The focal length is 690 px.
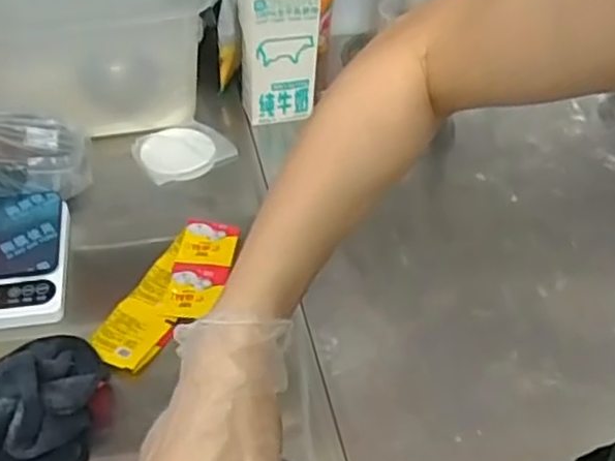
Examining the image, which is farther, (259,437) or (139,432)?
(139,432)

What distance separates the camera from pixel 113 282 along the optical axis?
1.138m

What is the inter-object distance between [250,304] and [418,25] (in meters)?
0.196

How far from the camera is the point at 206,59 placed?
106.1cm

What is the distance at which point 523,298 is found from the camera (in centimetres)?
78.0

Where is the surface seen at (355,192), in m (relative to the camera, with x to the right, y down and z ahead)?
(0.026, -0.021, 0.389)

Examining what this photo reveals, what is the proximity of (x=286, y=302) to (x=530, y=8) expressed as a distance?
18.7 centimetres

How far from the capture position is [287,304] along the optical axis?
362mm

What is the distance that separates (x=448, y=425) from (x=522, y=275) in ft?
0.734

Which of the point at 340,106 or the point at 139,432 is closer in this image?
the point at 340,106

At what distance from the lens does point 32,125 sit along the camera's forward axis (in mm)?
827

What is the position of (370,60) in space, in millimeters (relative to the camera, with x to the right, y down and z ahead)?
(37, -100, 409)

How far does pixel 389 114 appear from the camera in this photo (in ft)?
1.285

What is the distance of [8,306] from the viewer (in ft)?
2.301

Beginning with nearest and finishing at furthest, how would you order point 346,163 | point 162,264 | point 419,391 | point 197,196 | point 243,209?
point 346,163 → point 419,391 → point 162,264 → point 197,196 → point 243,209

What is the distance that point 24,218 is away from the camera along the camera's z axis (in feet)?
2.578

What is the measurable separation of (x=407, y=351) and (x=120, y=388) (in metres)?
0.289

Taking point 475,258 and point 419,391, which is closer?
point 419,391

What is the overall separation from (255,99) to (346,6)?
28.1 centimetres

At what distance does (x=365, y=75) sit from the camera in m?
0.402

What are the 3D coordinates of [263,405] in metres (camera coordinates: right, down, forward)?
(-0.022, 0.084, 0.337)

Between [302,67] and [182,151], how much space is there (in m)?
0.203

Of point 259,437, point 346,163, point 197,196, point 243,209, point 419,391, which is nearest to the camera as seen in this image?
point 259,437
